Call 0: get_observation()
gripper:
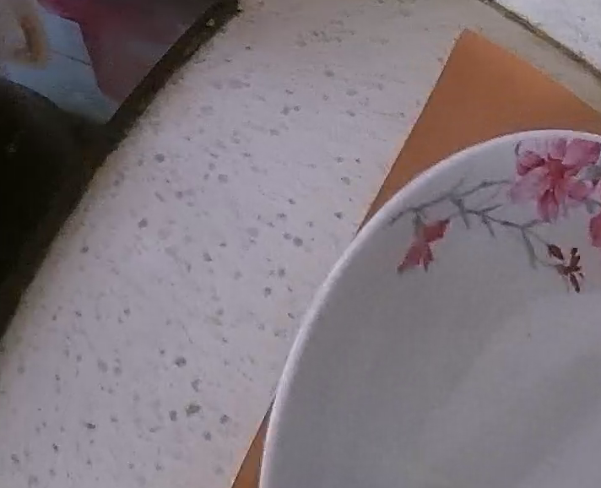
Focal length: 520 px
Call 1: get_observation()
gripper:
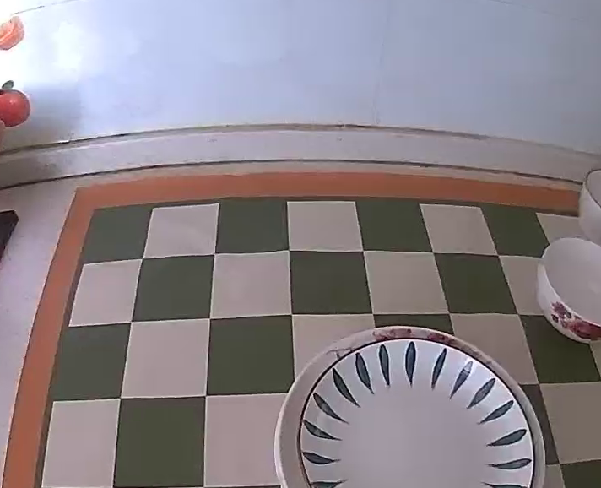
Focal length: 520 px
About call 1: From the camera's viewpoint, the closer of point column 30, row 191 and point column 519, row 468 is point column 519, row 468.
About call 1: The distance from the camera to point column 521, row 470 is 33.0 centimeters.
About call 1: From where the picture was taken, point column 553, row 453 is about 38.8 centimeters away.
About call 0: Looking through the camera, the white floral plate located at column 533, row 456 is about 12.8 centimeters away.
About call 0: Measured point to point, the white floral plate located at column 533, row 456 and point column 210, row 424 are 9.2 centimeters apart.
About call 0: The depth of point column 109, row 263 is 12.7 centimeters.
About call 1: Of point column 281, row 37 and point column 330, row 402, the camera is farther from point column 281, row 37.
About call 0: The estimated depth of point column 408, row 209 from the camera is 11.1 centimeters.
